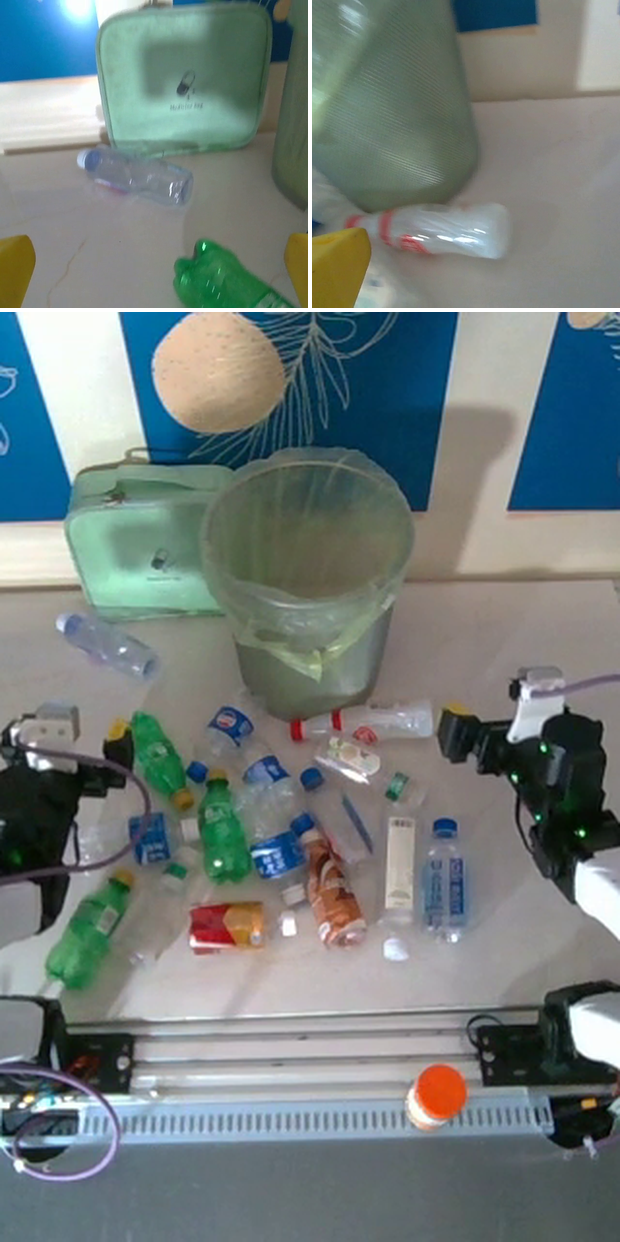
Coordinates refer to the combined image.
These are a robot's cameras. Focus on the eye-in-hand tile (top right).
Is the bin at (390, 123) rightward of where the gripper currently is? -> no
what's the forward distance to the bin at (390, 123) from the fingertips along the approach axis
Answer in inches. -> 6.3 inches
